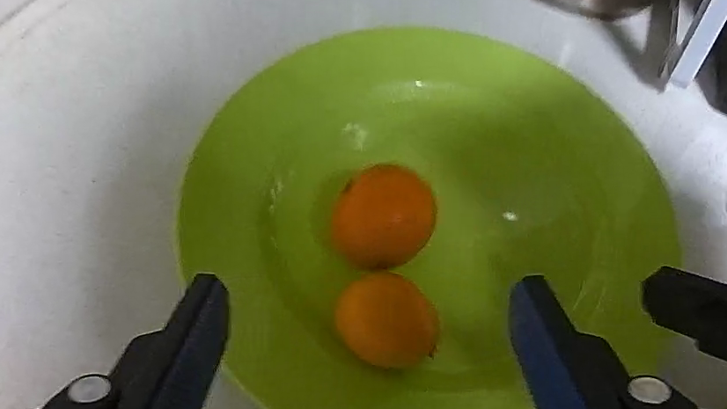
Quick check: is the small smooth orange citrus fruit at (382, 222) less than 3 inches wide? Answer yes or no.
yes
For the small smooth orange citrus fruit at (382, 222), the stationary target, which direction must the green plate at (539, 178) be moved horizontally in the image?
left
